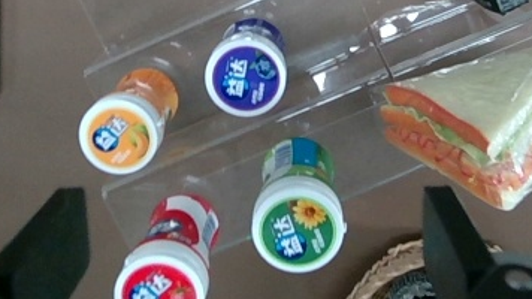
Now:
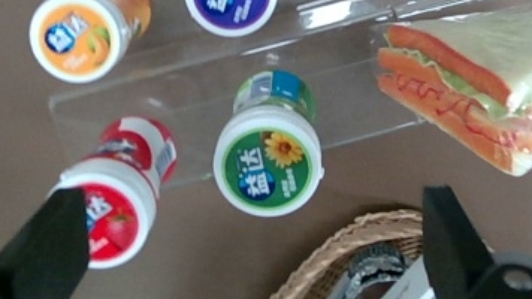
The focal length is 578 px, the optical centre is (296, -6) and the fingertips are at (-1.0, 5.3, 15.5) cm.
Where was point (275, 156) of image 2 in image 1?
[303, 220]
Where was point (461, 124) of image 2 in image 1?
[456, 169]
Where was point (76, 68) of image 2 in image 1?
[123, 161]
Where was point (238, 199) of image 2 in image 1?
[277, 260]
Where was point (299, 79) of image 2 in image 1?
[315, 143]
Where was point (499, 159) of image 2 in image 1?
[491, 198]
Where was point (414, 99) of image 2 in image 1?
[416, 149]
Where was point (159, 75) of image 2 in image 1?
[193, 155]
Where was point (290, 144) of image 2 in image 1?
[314, 208]
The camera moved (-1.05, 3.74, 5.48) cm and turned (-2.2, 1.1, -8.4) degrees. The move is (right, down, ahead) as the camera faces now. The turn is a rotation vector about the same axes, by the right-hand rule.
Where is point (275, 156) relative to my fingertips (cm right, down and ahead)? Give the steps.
Same point in image 1: (303, 220)
Lens distortion: small
Without the rotation = (303, 220) rotated by (2.2, -1.1, 8.4) degrees = (261, 193)
Parallax in y = 193 − 156 = 37 px
Pixels from centre = 193 − (-6) = 199 px
Depth = (focal length × move down − pixels from centre × move ahead) / parallax = (578 × 3.74 − 199 × 5.48) / 37 = (2161.72 − 1090.52) / 37 = 1071.2 / 37 = 29.0 cm
Right of the camera = (x − centre x) × depth / focal length = (275 − 296) × 29.0 / 578 = -1.1 cm
Down from the camera = (y − centre y) × depth / focal length = (156 − (-6)) × 29.0 / 578 = 8.1 cm
From the fingertips = (right, down, depth) − fingertips = (-1.1, 8.1, 29.0) − (-1.0, 5.3, 15.5) = (-0.1, 2.8, 13.5) cm
Would closing now pinch that exact spot? no
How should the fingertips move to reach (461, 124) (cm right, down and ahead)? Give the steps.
Same point in image 1: (456, 169)
Lens distortion: small
Without the rotation = (456, 169) rotated by (2.2, -1.1, 8.4) degrees = (417, 165)
Parallax in x = 417 − 461 = -44 px
Pixels from centre = 417 − 296 = 121 px
Depth = (focal length × move right − pixels from centre × move ahead) / parallax = (578 × (-1.05) − 121 × 5.48) / (-44) = (-606.9 − 663.08) / (-44) = -1269.98 / (-44) = 28.9 cm
Right of the camera = (x − centre x) × depth / focal length = (461 − 296) × 28.9 / 578 = 8.2 cm
Down from the camera = (y − centre y) × depth / focal length = (124 − (-6)) × 28.9 / 578 = 6.5 cm
From the fingertips = (right, down, depth) − fingertips = (8.2, 6.5, 28.9) − (-1.0, 5.3, 15.5) = (9.2, 1.2, 13.4) cm
Would closing now pinch that exact spot? no
